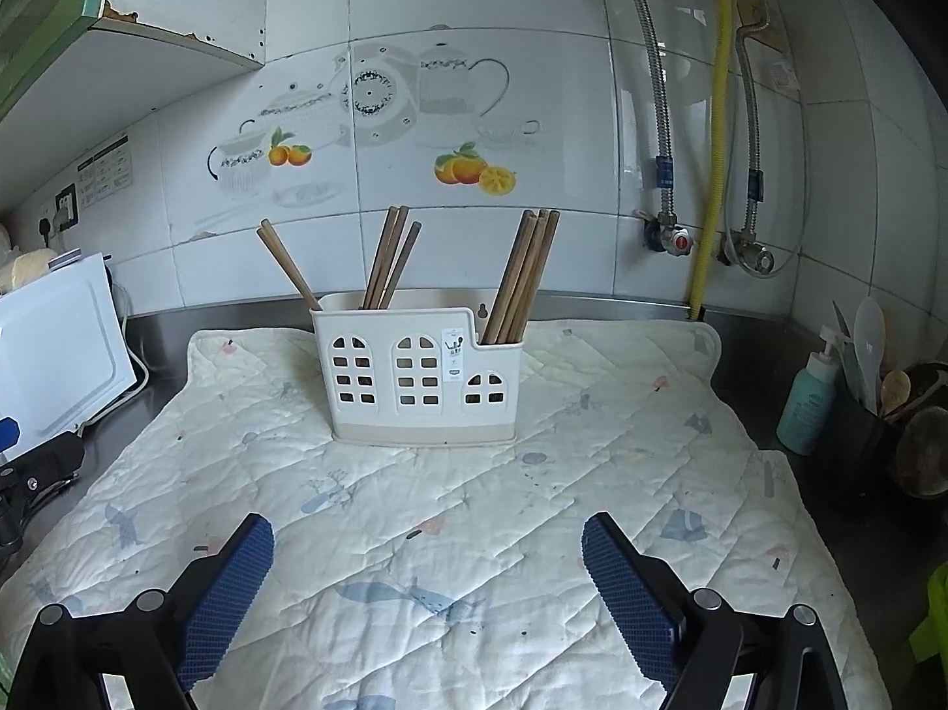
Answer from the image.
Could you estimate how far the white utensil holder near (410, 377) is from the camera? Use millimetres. Around 367 mm.
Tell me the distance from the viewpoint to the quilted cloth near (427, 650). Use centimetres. Somewhere near 21.5 cm.
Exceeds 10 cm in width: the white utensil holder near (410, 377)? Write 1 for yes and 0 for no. 1
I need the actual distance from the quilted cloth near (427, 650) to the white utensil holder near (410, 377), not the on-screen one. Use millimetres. Just about 234 mm.
